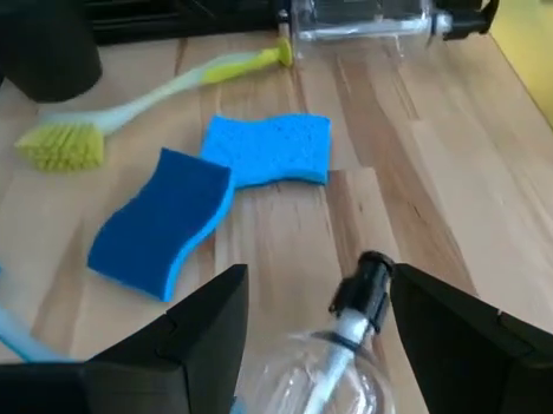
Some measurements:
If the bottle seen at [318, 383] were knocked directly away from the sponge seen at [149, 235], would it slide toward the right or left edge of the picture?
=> Right.
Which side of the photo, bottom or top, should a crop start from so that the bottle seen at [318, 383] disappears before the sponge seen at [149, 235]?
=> Bottom.
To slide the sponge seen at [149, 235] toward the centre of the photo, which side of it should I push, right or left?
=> Left.
